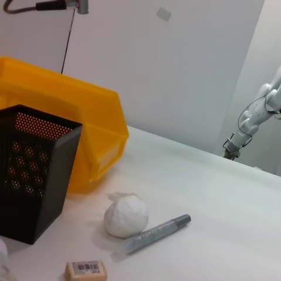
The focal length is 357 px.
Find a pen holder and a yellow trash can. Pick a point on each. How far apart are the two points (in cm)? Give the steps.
Pen holder: at (34, 170), depth ≈ 32.7 cm
Yellow trash can: at (77, 105), depth ≈ 41.1 cm
Offset in the image plane ≈ 6.9 cm
Depth offset = 41.1 - 32.7 = 8.4 cm
Distance = √(offset in the image plane² + depth offset²) = √(6.9² + 8.4²) = 10.9 cm
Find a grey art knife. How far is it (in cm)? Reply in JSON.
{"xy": [154, 234], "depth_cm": 40.7}
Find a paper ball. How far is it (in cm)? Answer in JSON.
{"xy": [126, 215], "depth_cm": 38.4}
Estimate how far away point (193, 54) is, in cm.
81.6
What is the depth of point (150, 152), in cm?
70.5
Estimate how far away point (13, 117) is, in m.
0.378
